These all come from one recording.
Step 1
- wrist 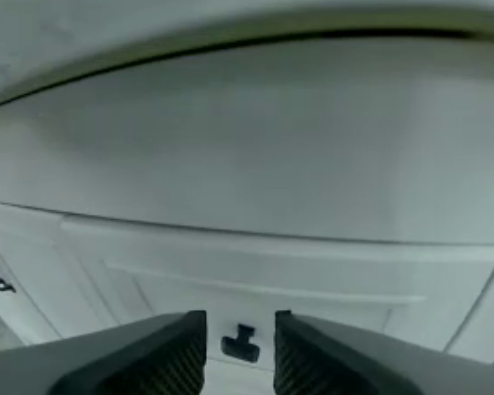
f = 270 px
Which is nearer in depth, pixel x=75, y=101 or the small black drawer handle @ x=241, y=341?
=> Pixel x=75, y=101, it seems.
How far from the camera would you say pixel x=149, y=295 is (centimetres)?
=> Somewhere near 19.9 centimeters.
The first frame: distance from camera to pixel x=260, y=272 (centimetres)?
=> The depth is 14.5 centimeters.
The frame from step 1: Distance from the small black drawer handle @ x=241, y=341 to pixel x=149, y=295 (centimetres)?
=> Roughly 8.1 centimeters in a straight line.
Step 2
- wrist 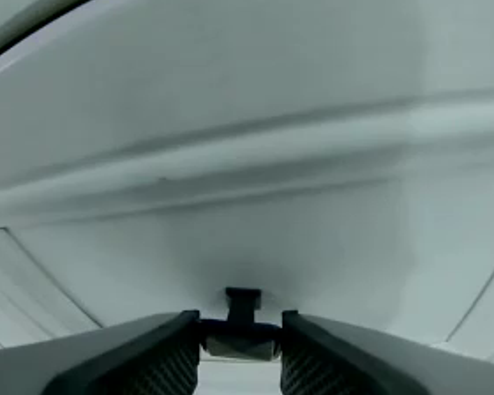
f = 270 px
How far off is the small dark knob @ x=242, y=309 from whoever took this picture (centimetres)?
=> That's 11.4 centimeters.
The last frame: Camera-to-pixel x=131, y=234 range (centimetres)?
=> Estimated at 8.9 centimeters.
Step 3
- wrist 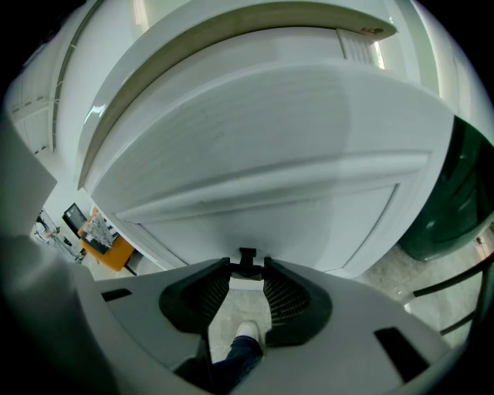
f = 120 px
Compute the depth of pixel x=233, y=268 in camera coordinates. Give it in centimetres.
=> It's 9.5 centimeters away.
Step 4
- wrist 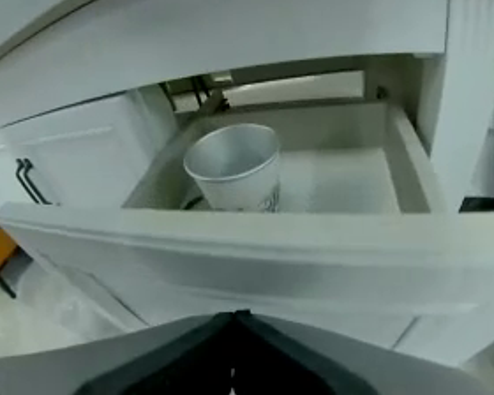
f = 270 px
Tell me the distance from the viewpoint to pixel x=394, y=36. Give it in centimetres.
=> The depth is 15.6 centimeters.
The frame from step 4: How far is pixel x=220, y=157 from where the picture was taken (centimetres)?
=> Around 26.0 centimeters.
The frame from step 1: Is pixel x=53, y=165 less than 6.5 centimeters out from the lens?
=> no
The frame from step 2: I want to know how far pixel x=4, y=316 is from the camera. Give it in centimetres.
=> 14.9 centimeters.
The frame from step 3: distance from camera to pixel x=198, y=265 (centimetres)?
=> It's roughly 8.1 centimeters from the lens.
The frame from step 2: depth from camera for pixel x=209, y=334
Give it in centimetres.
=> That's 10.0 centimeters.
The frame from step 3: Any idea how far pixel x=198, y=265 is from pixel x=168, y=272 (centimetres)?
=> I get 2.4 centimeters.
